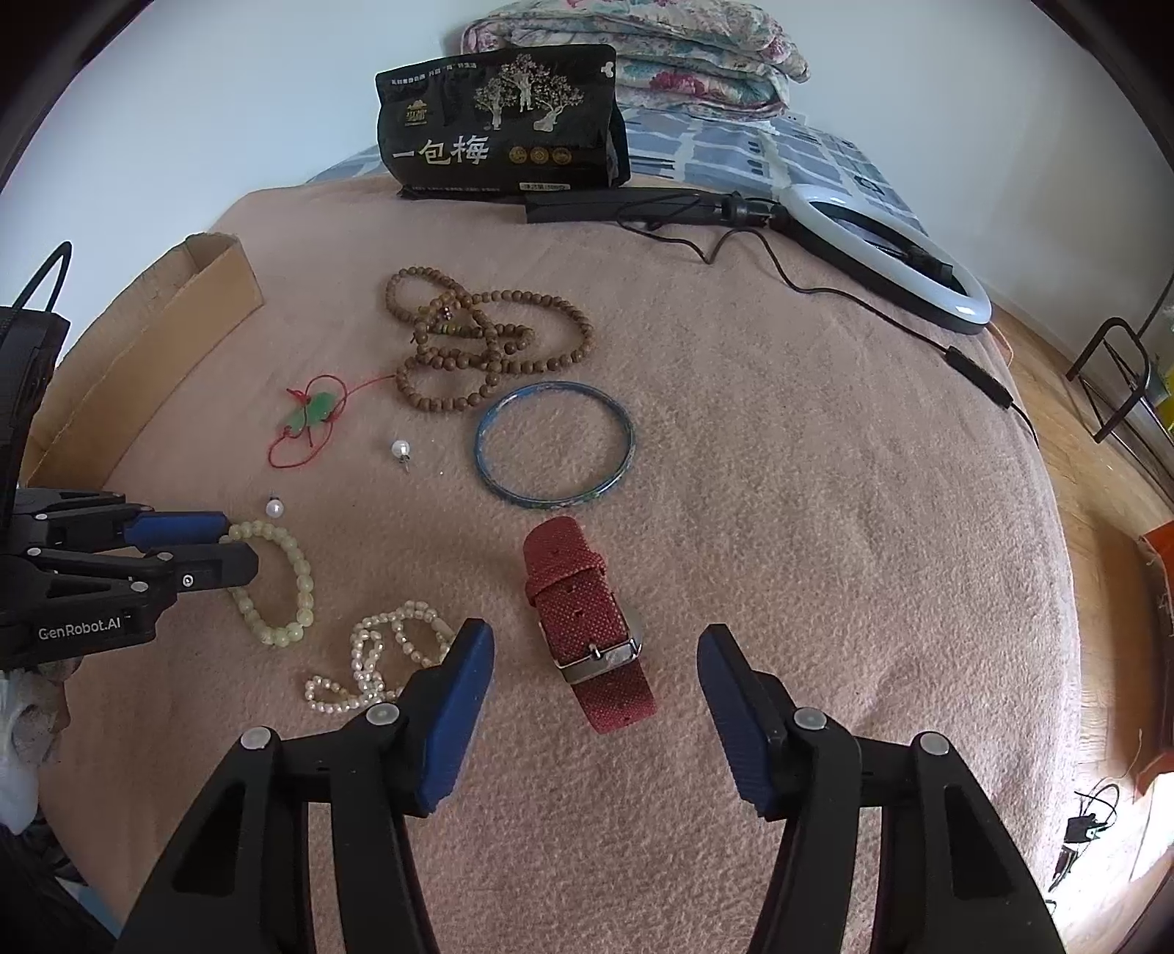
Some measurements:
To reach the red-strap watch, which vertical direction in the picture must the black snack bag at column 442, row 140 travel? down
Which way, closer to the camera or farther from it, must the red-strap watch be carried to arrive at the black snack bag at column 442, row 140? farther
